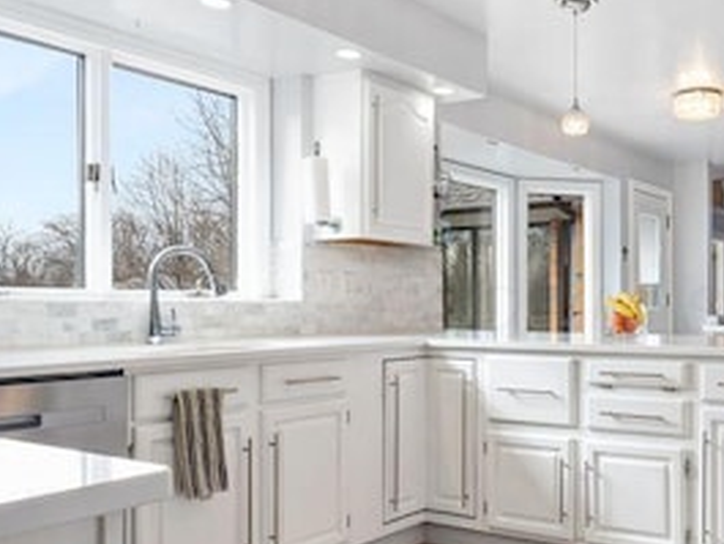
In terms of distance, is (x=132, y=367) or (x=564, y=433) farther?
(x=564, y=433)

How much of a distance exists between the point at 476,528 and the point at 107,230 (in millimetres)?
1901

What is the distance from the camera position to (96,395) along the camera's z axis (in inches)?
97.2

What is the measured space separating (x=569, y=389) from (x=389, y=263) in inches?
61.2

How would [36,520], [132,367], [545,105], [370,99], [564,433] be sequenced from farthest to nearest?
[545,105], [370,99], [564,433], [132,367], [36,520]

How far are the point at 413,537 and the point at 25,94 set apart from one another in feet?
7.61

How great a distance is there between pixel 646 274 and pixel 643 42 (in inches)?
145

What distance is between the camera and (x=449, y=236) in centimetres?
661

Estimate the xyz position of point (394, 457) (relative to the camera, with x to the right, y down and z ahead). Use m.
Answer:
(0.15, 0.78, 3.46)

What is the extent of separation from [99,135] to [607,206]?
4.99 metres

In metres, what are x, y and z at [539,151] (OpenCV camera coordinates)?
(1.37, -0.92, 6.16)

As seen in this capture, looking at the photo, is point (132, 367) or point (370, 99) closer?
point (132, 367)

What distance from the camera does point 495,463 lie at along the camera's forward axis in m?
3.35

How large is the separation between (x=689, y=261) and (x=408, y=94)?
5086 mm

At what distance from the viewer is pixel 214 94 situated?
4.03 m

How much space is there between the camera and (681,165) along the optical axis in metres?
8.15

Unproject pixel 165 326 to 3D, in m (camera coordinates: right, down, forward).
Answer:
(-0.73, 0.22, 3.47)

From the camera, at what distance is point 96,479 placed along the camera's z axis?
88 centimetres

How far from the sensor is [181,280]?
3766 millimetres

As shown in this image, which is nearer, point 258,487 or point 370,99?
point 258,487

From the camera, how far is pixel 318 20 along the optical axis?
3441 mm

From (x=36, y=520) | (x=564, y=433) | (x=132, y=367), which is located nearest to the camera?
(x=36, y=520)

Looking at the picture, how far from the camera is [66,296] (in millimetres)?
3319
